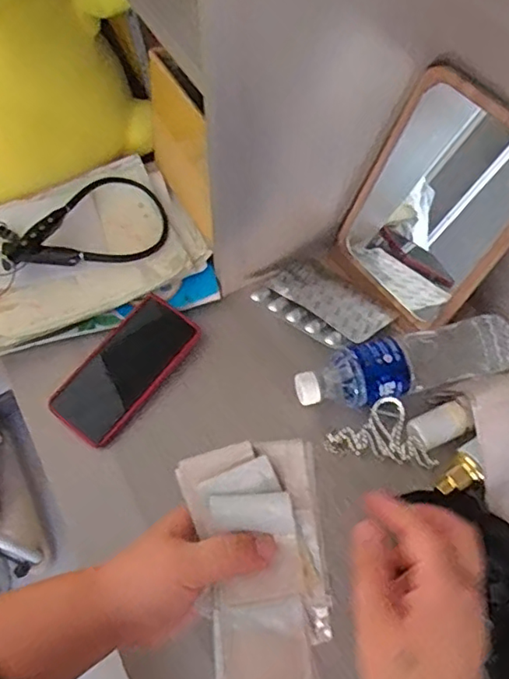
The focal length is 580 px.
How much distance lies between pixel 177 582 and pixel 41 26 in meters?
0.512

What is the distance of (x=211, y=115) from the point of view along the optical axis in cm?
45.9

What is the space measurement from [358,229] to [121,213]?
0.977ft

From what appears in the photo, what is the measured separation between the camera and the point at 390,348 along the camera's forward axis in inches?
22.48

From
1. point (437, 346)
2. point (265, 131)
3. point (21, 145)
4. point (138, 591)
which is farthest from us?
point (21, 145)

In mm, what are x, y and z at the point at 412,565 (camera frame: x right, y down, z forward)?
(88, 126, 328)

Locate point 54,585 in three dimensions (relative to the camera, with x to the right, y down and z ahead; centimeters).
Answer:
(-12.3, 15.1, 35.6)

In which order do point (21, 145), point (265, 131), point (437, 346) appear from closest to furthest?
point (265, 131) → point (437, 346) → point (21, 145)

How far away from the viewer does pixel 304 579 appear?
1.203 feet

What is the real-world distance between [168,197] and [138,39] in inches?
6.91

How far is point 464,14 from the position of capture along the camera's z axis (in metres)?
0.475

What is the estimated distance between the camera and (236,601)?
356 mm

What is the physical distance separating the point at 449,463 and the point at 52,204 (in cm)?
49.9

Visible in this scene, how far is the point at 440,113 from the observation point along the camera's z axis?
62.6 centimetres

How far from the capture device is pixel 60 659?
34.8cm

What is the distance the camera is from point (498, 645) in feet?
1.621

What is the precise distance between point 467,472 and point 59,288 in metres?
0.460

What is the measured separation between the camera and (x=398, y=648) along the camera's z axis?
0.982 ft

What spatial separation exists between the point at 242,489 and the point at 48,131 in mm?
500

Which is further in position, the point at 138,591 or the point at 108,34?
the point at 108,34

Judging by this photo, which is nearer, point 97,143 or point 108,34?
point 108,34

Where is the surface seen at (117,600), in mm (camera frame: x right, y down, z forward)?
(-83, 158, 352)

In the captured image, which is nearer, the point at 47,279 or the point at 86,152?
the point at 47,279
